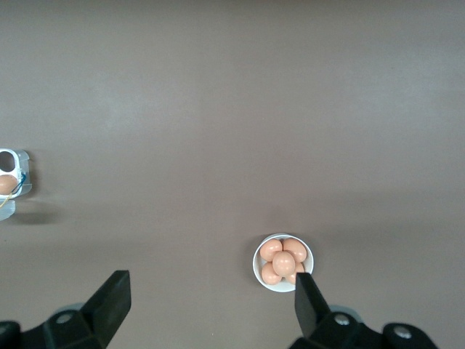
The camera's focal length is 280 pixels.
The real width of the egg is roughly 4.1 cm.
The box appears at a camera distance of 54.4 cm.
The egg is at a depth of 51.5 cm.
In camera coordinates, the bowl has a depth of 56.0 cm.
